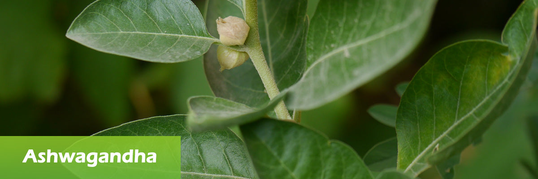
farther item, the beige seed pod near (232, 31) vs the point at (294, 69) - The point at (294, 69).
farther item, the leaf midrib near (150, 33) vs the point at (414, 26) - The leaf midrib near (150, 33).
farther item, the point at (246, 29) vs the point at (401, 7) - The point at (246, 29).
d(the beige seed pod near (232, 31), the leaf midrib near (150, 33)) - 32 millimeters.
